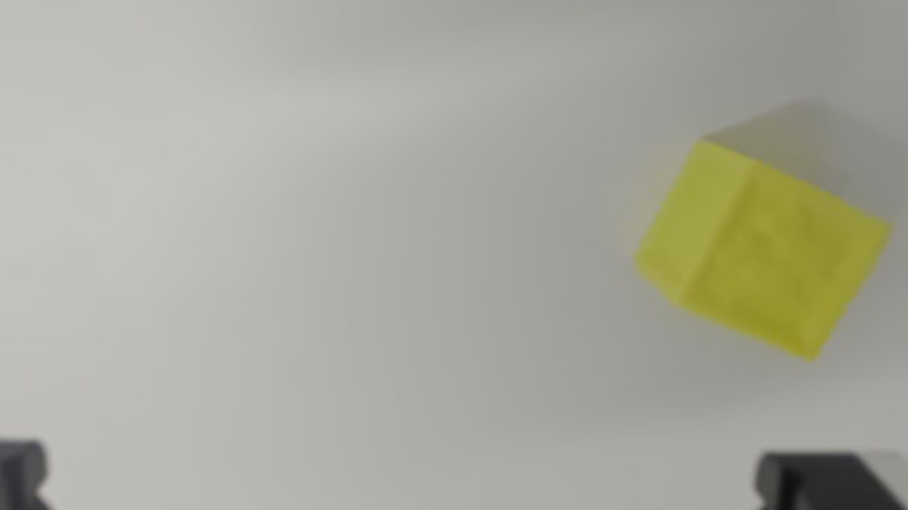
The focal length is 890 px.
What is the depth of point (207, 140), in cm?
34.0
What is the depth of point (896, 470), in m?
0.101
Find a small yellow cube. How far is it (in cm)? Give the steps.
Position in the image: (751, 247)
Edge pixels: (724, 323), (796, 179)
Size in the image = sqrt((796 - 724)^2 + (323 - 179)^2) = 161 px
Actual size ≈ 5.4 cm
Depth = focal length * actual size / size in the image = 890 * 5.4 / 161 = 29.9 cm
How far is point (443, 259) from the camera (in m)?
0.354
